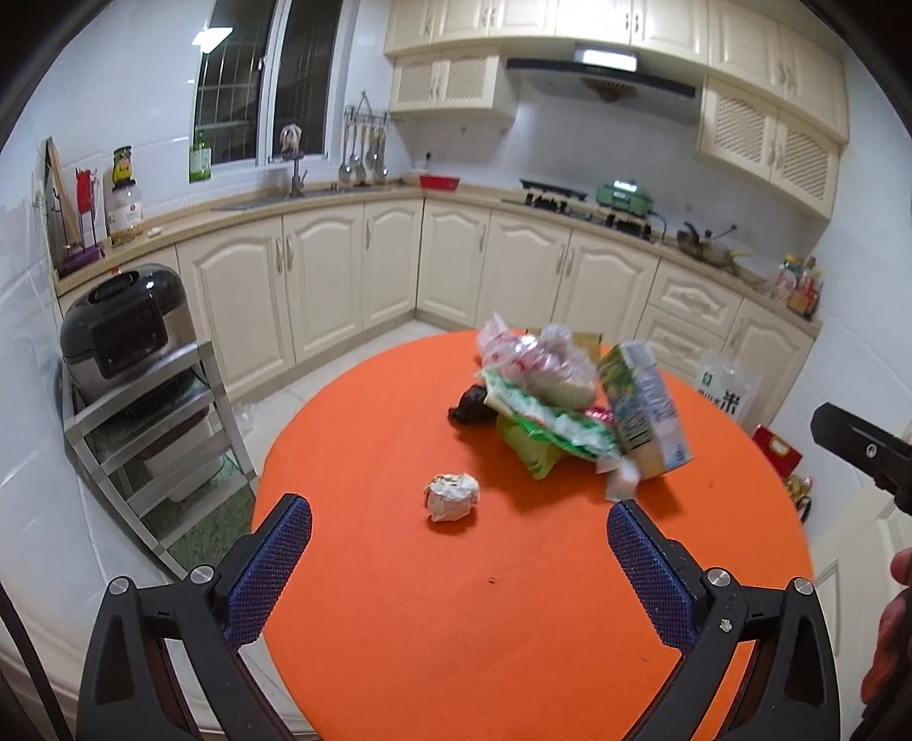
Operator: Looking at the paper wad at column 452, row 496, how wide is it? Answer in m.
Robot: 0.052
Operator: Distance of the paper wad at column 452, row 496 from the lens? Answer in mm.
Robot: 335
